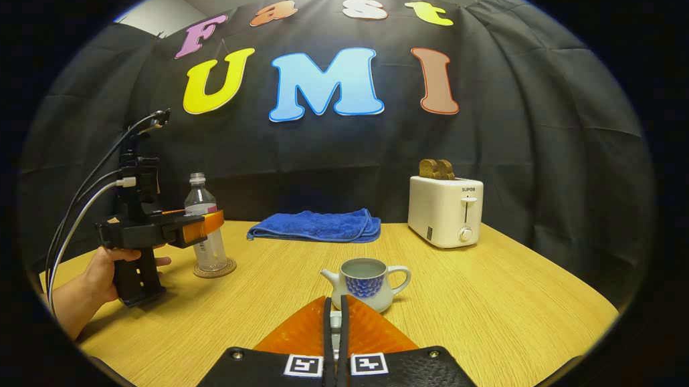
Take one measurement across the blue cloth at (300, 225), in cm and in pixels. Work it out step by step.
Physical size ≈ 33.9 cm
Opposite edges: (255, 225), (379, 225)
Apparent size = 379 - 255 = 124 px
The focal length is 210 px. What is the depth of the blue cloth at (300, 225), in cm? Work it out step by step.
Distance = focal length · physical size / apparent size = 210 · 33.9 / 124 = 57.4 cm
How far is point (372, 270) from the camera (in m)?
0.24
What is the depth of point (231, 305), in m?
0.24
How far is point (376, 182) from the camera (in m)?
0.62
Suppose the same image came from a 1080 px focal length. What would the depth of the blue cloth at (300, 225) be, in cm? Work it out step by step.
Distance = focal length · physical size / apparent size = 1080 · 33.9 / 124 = 295.3 cm
